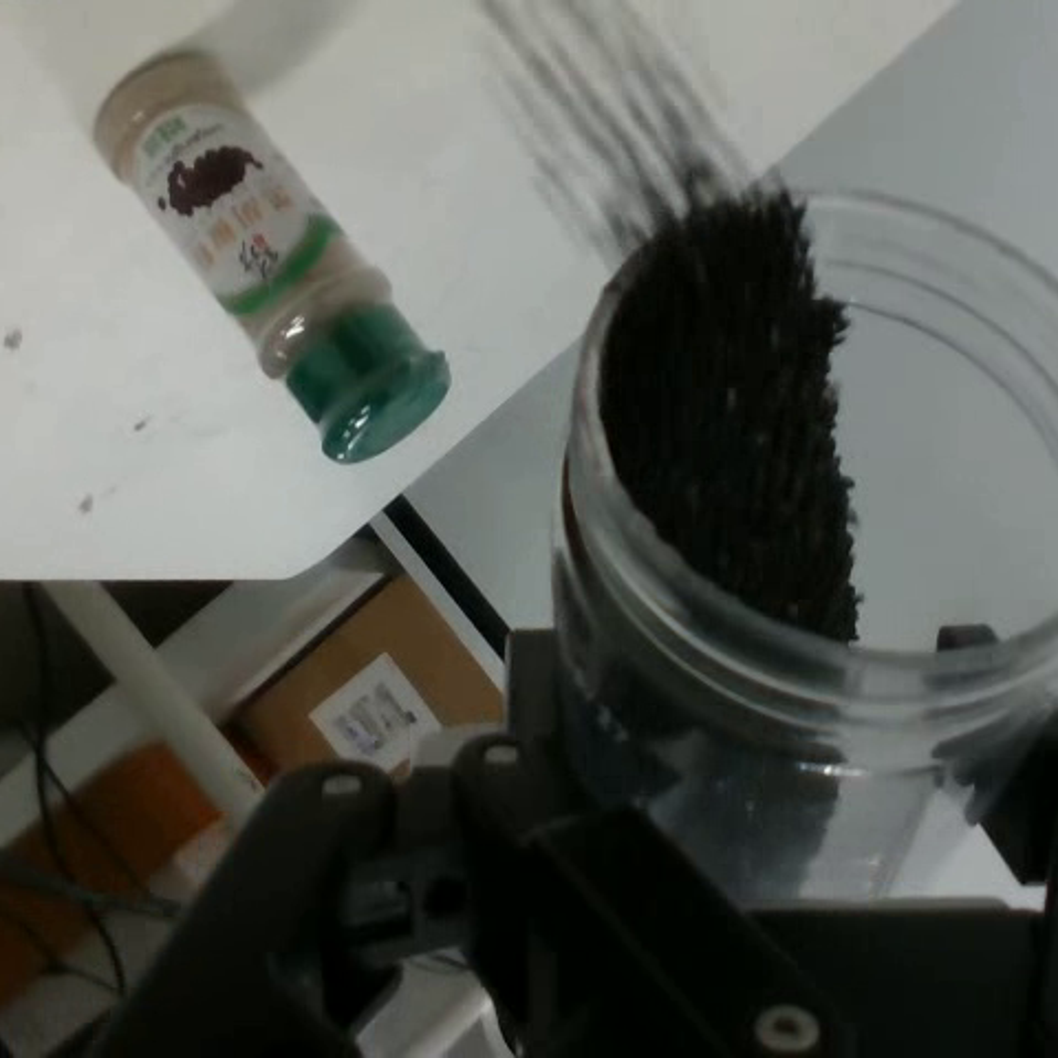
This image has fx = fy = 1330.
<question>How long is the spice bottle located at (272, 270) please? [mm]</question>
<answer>I make the spice bottle located at (272, 270) about 108 mm.</answer>
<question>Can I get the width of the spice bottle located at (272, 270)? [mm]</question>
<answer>Probably around 34 mm.</answer>
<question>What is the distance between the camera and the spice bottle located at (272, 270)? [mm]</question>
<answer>It's roughly 315 mm from the lens.</answer>
